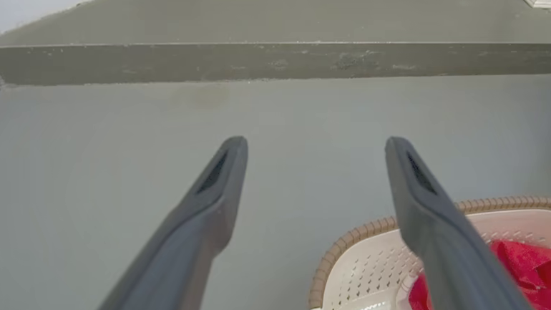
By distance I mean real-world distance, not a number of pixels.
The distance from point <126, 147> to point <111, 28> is 200 mm.
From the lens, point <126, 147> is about 521 mm away.
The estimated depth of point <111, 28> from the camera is 563 mm.
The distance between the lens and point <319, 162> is 507 mm.
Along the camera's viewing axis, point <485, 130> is 543 mm out.
